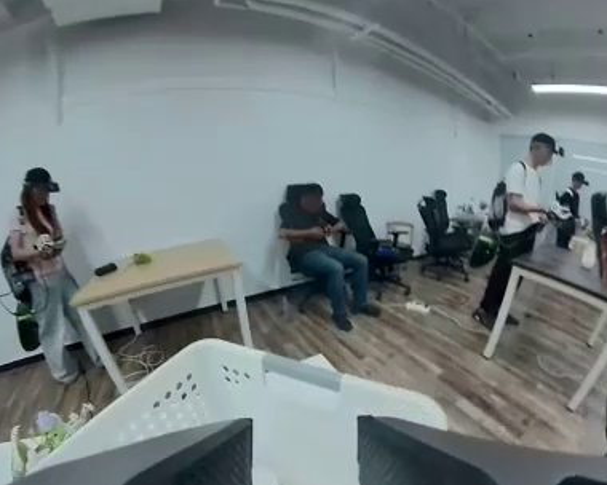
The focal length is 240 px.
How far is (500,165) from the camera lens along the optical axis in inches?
185.54

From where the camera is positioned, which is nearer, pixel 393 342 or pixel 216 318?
pixel 393 342

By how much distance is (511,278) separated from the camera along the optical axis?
128.8cm

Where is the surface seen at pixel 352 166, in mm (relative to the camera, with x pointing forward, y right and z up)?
(2858, 564, 899)

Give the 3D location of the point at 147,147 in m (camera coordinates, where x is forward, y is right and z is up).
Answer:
(1.848, -1.284, 0.859)

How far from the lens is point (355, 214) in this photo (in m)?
2.81

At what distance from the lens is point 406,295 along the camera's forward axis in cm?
250.9

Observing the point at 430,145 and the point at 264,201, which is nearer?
the point at 264,201

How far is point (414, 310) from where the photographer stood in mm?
2190

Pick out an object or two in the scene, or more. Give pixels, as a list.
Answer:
- basket [190,374]

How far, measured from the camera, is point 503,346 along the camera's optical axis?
4.947 feet

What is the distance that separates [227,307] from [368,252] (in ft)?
5.28

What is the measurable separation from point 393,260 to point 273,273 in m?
1.30

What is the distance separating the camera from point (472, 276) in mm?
2968

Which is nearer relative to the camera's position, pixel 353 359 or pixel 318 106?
pixel 353 359

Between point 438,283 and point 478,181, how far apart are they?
117.84 inches

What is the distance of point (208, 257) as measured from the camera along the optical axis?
1.56 meters

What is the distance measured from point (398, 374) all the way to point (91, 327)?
1.91 meters
